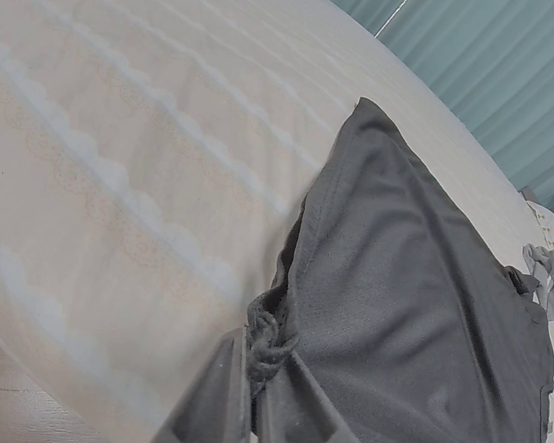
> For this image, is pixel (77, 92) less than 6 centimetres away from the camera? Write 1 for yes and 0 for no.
0
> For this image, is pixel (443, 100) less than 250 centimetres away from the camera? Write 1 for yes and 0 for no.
1
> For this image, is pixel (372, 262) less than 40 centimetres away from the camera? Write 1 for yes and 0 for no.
1
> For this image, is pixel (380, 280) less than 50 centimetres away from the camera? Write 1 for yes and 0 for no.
1
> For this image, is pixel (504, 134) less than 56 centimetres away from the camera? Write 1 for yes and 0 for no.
0
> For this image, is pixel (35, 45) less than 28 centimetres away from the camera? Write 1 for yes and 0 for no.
1
